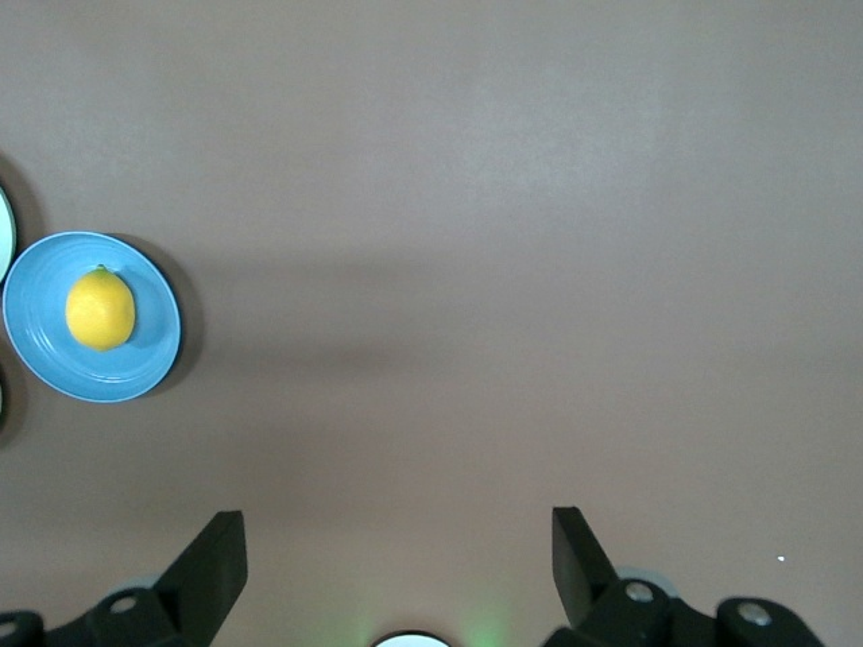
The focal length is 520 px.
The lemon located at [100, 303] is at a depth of 544 millimeters.
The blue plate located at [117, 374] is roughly 197 millimeters across.
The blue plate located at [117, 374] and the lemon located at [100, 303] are 106 millimeters apart.
